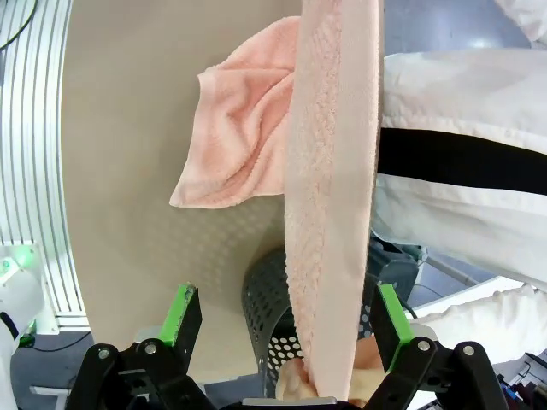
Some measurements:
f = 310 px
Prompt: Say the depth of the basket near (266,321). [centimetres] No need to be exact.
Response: around 41 cm

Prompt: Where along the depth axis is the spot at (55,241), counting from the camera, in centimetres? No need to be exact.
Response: around 56 cm

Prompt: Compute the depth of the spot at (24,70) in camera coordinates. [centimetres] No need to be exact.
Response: around 45 cm

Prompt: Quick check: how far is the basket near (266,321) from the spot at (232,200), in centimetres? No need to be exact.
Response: around 21 cm

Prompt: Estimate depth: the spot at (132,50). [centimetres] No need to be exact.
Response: around 41 cm

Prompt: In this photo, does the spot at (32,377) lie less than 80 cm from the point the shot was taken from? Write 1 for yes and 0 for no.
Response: 0

